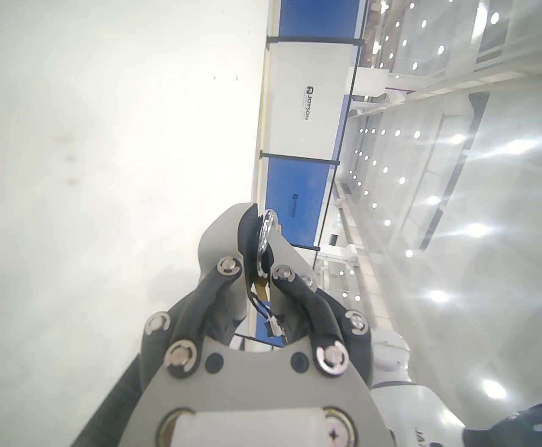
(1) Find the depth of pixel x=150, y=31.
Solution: Approx. 18.2 centimetres.
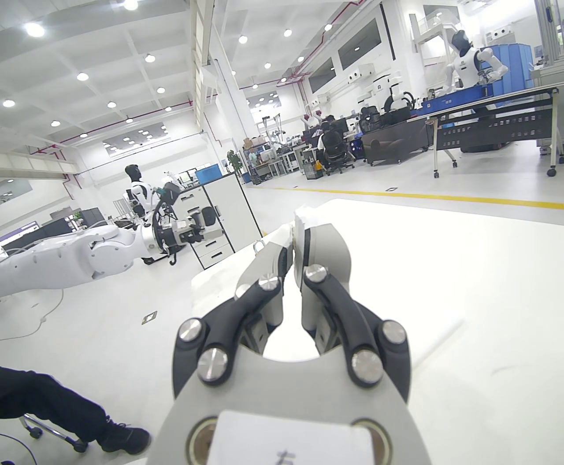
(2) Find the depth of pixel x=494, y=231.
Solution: Approx. 35.9 centimetres.
